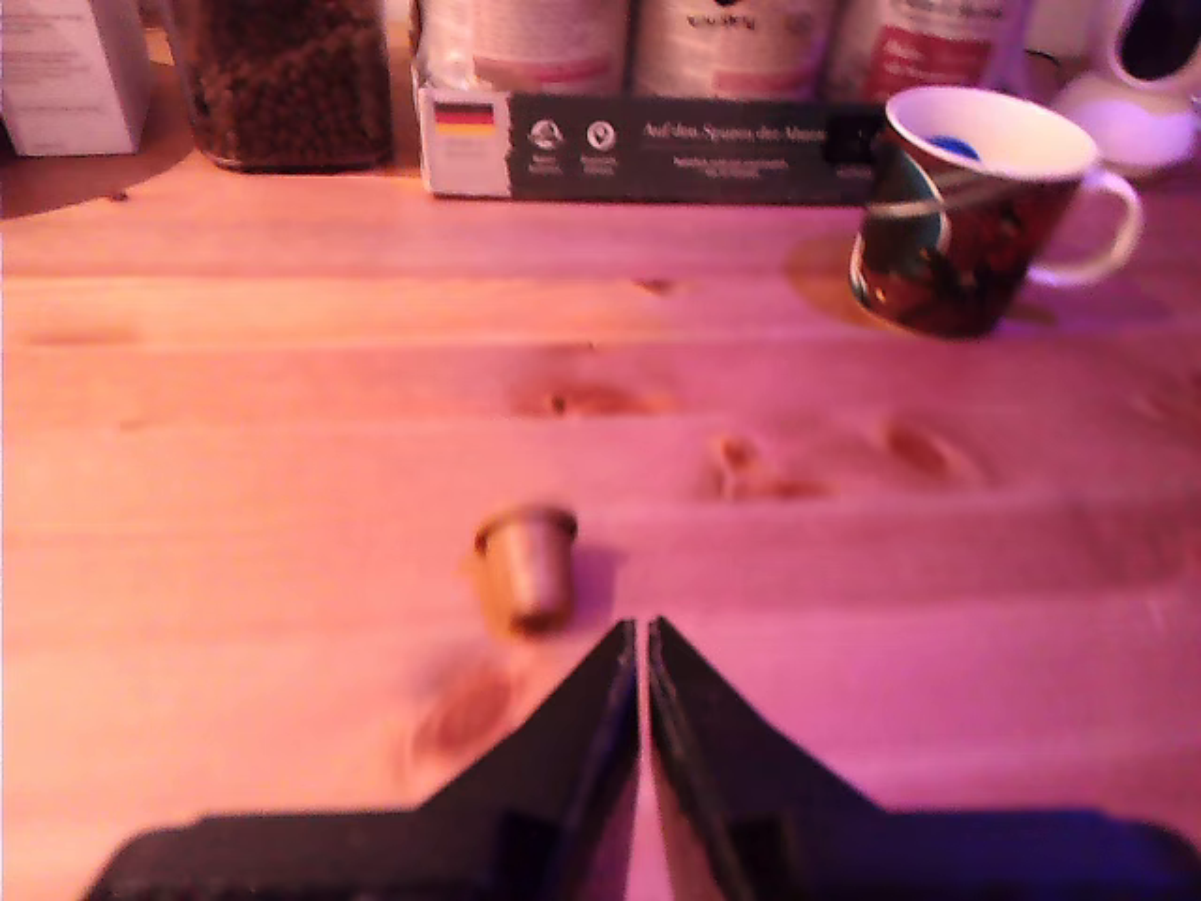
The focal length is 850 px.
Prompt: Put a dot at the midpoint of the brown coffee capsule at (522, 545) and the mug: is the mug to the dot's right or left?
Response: Right

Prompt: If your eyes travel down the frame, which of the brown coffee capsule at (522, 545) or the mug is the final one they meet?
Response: The brown coffee capsule

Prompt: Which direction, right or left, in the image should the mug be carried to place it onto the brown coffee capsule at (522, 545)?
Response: Left

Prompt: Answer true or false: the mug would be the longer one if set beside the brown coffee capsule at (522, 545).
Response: True

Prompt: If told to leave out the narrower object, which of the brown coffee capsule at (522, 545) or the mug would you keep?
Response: The mug

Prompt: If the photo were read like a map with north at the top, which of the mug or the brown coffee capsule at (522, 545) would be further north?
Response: The mug

